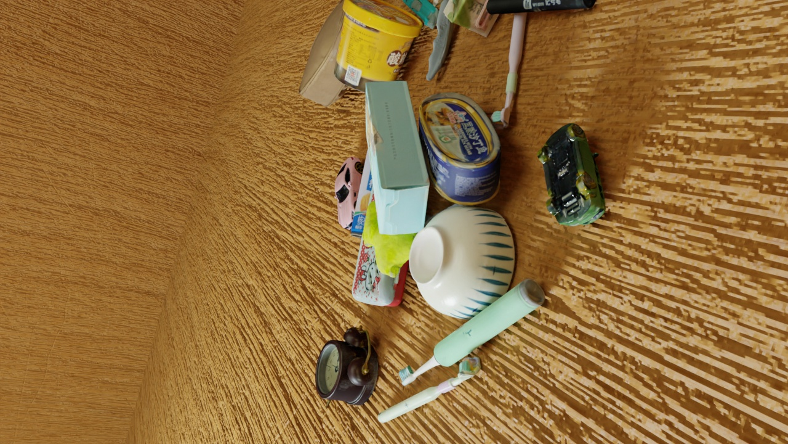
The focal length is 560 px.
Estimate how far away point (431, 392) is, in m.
0.597
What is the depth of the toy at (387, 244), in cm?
64.6
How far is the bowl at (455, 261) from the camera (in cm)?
56.7
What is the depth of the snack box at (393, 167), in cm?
62.6
